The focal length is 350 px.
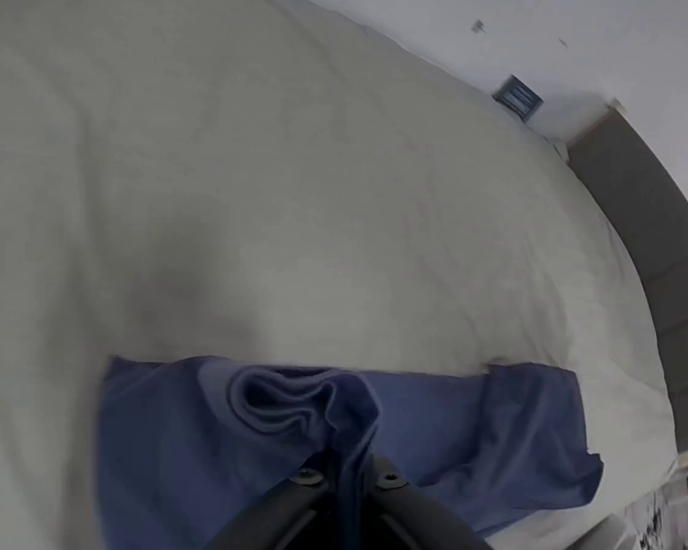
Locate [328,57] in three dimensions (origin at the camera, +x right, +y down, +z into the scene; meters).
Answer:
(-0.031, -0.388, 0.547)

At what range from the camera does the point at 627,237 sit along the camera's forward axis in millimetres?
813

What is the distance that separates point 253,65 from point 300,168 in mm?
209

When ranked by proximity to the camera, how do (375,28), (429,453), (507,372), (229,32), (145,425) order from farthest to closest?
(375,28)
(229,32)
(507,372)
(429,453)
(145,425)

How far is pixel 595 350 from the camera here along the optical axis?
1.622 feet

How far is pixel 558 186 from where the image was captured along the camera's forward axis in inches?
32.60

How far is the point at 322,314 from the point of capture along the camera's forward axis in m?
0.280

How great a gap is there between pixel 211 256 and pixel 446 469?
10.13 inches

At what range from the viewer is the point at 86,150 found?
0.241 meters

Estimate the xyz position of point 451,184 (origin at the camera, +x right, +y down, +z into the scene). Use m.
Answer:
(0.160, -0.138, 0.498)

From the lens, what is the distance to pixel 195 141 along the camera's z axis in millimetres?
304

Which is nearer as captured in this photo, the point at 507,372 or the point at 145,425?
the point at 145,425

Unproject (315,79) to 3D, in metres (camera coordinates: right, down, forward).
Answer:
(-0.045, -0.297, 0.475)

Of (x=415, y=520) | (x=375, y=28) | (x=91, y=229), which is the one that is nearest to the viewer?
(x=415, y=520)

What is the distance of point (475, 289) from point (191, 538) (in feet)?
1.232

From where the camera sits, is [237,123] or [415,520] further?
[237,123]

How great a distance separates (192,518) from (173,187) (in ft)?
0.813

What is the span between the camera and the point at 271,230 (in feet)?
0.975

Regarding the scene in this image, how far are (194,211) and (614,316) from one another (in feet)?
2.601

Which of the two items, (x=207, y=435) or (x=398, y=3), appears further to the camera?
(x=398, y=3)

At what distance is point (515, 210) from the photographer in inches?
22.60

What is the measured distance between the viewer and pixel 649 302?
70.8 cm

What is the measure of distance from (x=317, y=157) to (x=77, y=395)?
0.320m
